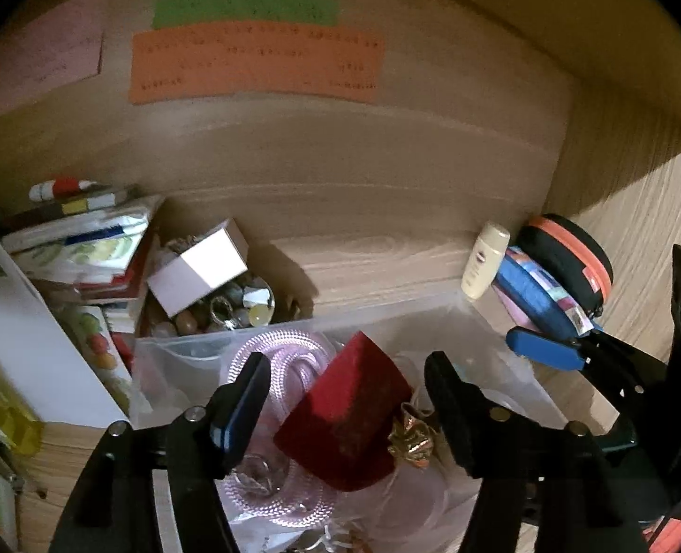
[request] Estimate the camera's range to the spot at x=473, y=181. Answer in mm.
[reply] 303 mm
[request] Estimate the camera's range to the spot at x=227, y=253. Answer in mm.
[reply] 183 mm
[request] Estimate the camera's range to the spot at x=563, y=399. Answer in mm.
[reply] 230 mm
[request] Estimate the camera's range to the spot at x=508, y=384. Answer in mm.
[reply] 184 mm
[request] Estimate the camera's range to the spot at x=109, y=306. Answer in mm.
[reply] 137 mm
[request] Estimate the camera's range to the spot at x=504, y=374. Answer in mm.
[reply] 190 mm
